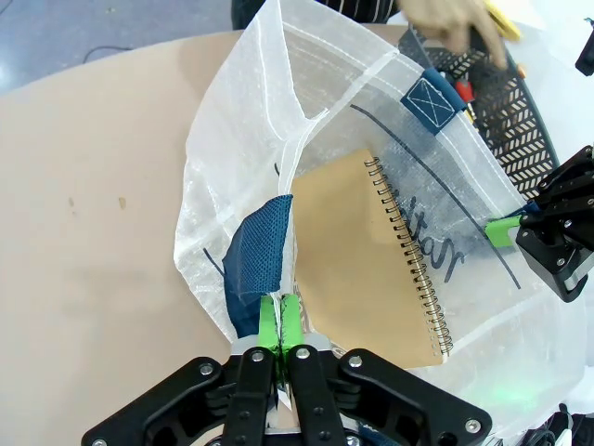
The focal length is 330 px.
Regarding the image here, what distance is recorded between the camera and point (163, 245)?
0.326 meters

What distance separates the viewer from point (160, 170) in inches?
13.15

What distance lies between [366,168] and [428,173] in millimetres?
39

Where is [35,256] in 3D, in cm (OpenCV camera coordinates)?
(-28.3, 1.7, 27.5)

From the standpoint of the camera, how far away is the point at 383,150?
0.661 feet

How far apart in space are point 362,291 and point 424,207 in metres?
0.074

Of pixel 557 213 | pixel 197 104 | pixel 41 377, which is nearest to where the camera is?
pixel 557 213

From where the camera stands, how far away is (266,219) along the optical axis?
0.449 ft

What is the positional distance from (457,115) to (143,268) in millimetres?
307

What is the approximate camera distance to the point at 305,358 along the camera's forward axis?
0.107m

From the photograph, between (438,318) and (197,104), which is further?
(197,104)

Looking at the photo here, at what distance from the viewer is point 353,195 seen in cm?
21.2

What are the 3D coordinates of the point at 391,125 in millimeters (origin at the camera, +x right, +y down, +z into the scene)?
(53, -69, 190)

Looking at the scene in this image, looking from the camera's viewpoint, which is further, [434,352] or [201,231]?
[201,231]

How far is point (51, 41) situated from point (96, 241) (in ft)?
5.310

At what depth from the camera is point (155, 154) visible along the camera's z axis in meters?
0.334

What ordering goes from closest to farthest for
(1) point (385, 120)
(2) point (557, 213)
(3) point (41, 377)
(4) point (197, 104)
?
(2) point (557, 213) → (1) point (385, 120) → (3) point (41, 377) → (4) point (197, 104)

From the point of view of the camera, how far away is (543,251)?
0.460ft

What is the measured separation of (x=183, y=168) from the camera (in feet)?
1.124

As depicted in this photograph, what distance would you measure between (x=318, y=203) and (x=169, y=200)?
18.8 cm

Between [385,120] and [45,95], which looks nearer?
[385,120]

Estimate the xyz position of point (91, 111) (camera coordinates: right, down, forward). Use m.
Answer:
(-0.243, -0.147, 0.313)

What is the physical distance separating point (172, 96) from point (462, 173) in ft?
1.068
